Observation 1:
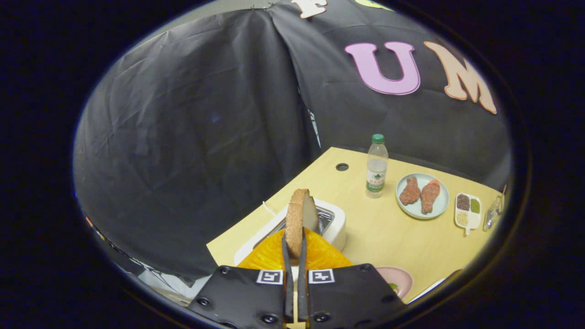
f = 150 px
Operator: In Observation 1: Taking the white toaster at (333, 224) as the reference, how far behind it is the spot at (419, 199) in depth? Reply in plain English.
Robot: About 4.9 inches.
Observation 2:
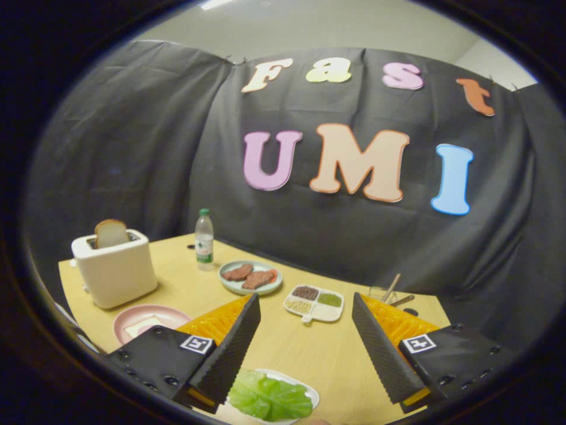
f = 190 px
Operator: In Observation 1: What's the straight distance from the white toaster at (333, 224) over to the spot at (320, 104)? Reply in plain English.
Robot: 28.3 inches or so.
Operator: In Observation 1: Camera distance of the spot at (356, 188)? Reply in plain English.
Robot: The depth is 19.7 inches.
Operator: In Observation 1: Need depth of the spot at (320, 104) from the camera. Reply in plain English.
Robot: It's about 28.8 inches away.
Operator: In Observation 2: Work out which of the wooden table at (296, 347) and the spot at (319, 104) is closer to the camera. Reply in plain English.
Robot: The wooden table at (296, 347), by the look of it.
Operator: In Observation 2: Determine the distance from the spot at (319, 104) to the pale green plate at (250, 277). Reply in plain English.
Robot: I get 31.4 inches.
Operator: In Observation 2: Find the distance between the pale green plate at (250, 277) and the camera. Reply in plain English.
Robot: Around 23.3 inches.
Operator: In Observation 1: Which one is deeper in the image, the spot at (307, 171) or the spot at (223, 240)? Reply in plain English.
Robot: the spot at (307, 171)
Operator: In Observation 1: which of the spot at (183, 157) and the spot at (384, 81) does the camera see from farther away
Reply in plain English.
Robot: The spot at (183, 157) is more distant.
